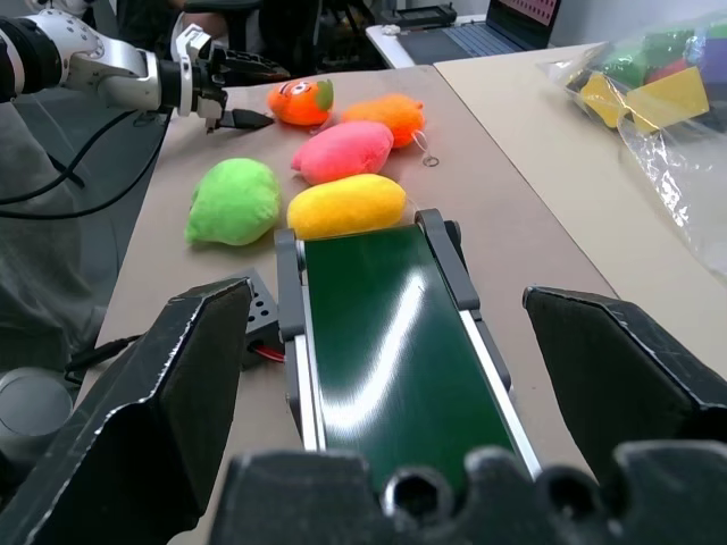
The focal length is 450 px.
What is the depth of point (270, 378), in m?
0.292
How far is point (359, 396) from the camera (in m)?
0.212
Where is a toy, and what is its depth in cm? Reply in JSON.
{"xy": [235, 199], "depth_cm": 37.3}
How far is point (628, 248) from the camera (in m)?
0.370
